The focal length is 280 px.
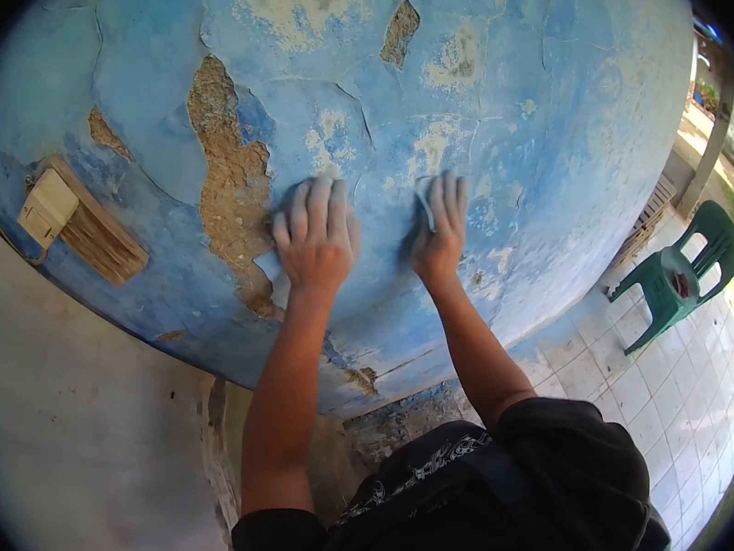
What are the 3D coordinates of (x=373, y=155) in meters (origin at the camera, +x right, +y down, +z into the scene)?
(0.007, -0.135, 0.298)

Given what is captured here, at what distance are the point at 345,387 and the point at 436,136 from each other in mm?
816

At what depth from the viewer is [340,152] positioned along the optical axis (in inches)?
11.19

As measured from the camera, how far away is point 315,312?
343 millimetres

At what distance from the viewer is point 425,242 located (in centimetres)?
39.8

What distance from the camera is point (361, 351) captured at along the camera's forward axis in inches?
27.60

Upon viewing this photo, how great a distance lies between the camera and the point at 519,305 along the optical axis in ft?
2.89

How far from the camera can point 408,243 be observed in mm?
437

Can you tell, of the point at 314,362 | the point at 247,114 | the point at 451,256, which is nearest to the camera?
the point at 247,114

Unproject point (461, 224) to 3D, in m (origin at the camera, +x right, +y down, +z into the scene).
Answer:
(0.138, -0.075, 0.391)

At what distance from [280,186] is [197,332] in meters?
0.31

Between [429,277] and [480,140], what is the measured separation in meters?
0.21

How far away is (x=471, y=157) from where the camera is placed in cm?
34.1

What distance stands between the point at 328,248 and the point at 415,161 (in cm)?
15.1

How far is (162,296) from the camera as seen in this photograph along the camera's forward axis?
1.082ft

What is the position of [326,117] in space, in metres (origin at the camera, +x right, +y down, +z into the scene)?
(-0.040, -0.158, 0.248)

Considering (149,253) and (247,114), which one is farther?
(149,253)

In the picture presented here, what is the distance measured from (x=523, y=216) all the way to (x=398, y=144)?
327 millimetres

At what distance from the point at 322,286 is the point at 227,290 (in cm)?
15.3

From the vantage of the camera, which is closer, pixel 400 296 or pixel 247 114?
pixel 247 114

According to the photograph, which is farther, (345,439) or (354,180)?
(345,439)

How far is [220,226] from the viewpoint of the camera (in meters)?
0.30

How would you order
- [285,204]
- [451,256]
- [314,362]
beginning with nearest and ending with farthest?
1. [285,204]
2. [314,362]
3. [451,256]
